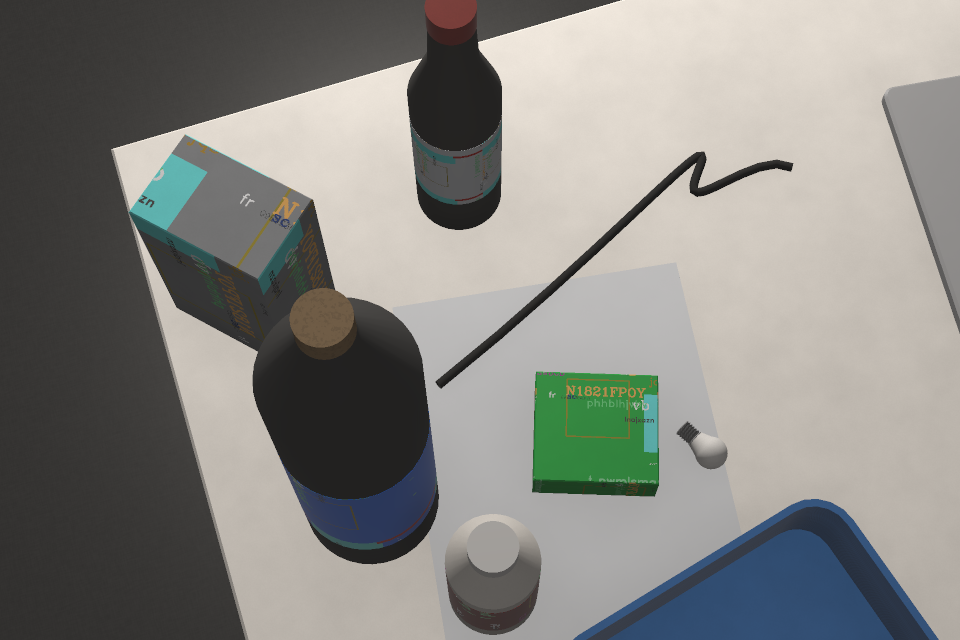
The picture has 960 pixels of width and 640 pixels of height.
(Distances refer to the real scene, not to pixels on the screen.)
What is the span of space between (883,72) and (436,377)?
405mm

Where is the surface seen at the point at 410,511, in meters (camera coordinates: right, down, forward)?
(-0.041, 0.114, 0.891)

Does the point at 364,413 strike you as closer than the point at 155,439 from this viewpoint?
Yes

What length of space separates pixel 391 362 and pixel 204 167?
0.779ft

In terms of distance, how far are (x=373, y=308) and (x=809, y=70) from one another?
484mm

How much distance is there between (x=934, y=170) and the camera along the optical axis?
105.9 cm

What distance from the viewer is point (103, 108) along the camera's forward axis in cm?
215.8

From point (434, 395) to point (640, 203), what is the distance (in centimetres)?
20.2

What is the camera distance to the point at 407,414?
756 mm

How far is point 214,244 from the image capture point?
0.889m

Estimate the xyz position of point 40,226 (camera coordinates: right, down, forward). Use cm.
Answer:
(-61.3, -13.0, 208.7)

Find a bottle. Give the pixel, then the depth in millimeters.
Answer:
(493, 573), 848 millimeters

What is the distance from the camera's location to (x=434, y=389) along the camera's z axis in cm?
101.1

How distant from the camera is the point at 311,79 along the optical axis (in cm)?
217.4

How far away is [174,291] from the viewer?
1.001 meters

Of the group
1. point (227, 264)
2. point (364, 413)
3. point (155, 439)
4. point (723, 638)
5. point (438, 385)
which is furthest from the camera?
point (155, 439)

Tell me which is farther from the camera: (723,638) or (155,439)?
(155,439)

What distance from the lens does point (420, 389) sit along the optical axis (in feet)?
2.504
